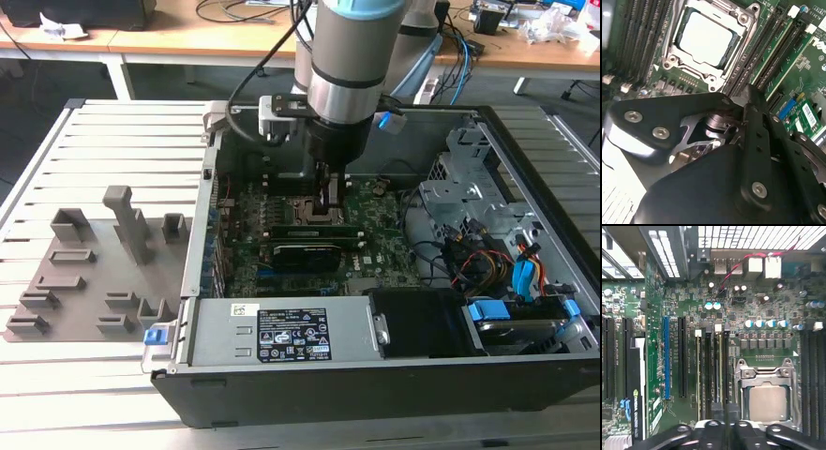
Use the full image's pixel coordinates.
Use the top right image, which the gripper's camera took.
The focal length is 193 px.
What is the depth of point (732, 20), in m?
0.177
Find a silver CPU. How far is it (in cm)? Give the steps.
Location: (706, 37)
Edge pixels: (684, 29), (725, 52)
Size in the image = sqrt((725 - 684)**2 + (52 - 29)**2) = 47 px
True size ~ 4.5 cm
Distance from the camera = focal length * true size / size in the image = 193 * 4.5 / 47 = 18.5 cm
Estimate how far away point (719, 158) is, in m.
0.079
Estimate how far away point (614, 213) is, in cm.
18.0
